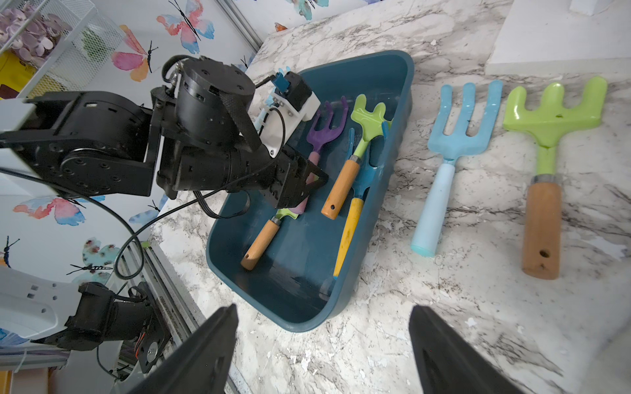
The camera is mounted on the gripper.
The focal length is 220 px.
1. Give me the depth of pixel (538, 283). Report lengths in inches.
roughly 7.6in
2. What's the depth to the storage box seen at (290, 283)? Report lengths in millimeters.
roughly 316mm
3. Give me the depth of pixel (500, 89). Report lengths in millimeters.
roughly 256mm
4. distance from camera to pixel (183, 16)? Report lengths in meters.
roughly 0.628m
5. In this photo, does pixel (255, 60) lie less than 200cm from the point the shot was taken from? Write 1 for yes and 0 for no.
1
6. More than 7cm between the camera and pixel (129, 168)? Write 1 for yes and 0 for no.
1
